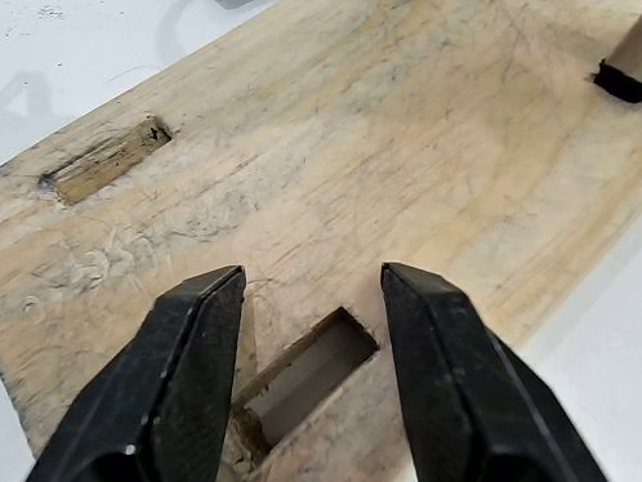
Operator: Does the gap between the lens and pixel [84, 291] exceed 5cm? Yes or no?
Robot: yes
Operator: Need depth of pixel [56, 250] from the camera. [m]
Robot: around 0.116m
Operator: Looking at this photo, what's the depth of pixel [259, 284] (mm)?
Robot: around 106mm
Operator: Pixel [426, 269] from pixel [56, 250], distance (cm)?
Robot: around 10.8cm
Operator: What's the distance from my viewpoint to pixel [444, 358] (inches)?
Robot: around 2.4in
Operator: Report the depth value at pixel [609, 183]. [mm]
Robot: around 113mm
